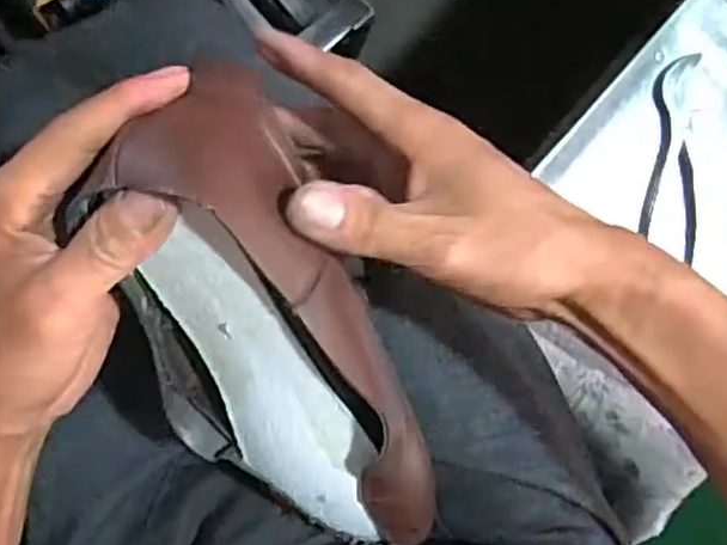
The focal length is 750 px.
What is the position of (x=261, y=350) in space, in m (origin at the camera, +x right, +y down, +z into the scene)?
(-0.044, 0.034, 0.323)

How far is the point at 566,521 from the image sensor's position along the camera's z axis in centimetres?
41.7

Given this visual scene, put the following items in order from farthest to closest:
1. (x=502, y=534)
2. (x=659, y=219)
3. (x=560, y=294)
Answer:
1. (x=659, y=219)
2. (x=502, y=534)
3. (x=560, y=294)

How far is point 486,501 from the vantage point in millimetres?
414

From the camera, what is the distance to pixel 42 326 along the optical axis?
0.28 meters

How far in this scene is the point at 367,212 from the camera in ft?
0.95

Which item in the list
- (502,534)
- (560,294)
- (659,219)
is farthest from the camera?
(659,219)

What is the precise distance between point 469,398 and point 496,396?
1.8 centimetres

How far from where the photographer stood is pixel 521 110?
116.2cm

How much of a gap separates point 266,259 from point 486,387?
0.662 feet

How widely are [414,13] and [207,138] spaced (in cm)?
129.3

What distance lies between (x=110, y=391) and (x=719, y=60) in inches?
20.93

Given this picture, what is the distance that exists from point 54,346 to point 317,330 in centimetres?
10.1

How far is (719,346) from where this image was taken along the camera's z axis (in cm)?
30.8

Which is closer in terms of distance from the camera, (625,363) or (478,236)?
(478,236)

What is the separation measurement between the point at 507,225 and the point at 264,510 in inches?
8.58

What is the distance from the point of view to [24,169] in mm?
286

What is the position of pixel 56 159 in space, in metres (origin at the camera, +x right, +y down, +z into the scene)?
(-0.119, -0.044, 0.288)

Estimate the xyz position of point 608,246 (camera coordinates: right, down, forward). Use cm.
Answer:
(9.8, -1.0, 30.4)

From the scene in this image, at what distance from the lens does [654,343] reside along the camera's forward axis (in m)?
0.32

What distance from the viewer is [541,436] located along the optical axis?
43.2cm

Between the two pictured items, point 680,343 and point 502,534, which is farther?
point 502,534
